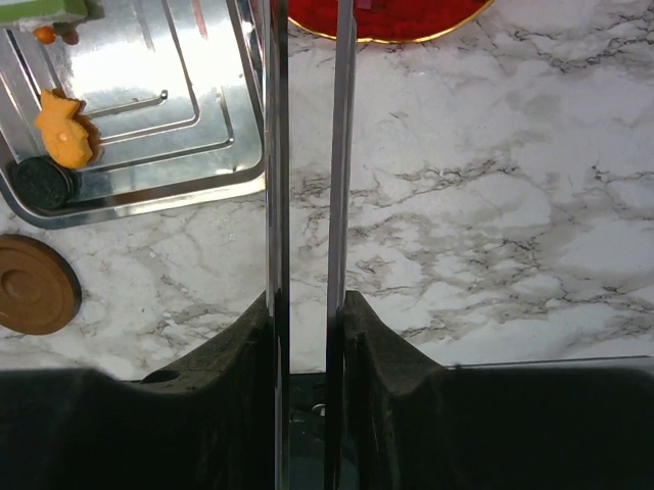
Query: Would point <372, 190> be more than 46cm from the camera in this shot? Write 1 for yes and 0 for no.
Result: 0
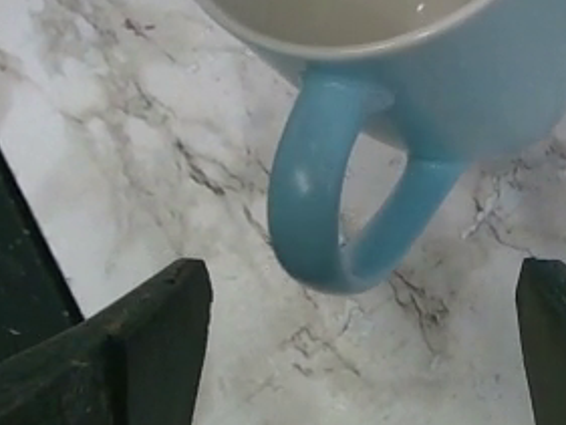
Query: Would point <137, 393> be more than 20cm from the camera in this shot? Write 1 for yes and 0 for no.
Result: 0
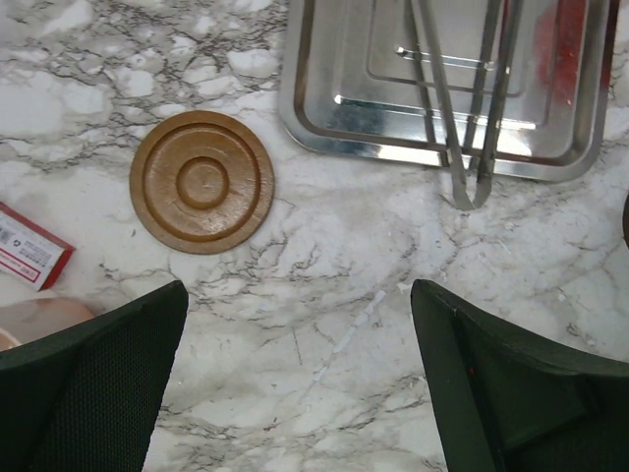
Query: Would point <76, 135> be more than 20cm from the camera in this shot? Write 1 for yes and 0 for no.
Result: 1
